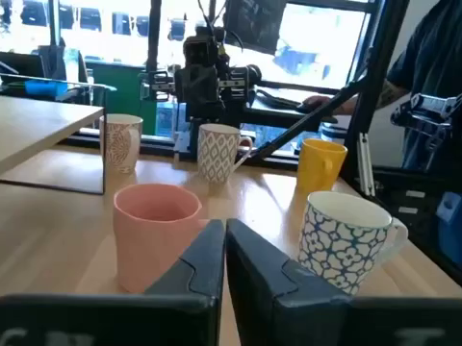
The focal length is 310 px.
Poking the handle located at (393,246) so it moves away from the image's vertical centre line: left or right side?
Left.
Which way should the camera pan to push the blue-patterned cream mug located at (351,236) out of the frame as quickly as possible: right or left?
Left.
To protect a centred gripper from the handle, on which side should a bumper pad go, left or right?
Right.
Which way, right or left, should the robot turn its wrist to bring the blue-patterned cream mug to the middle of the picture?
Right.
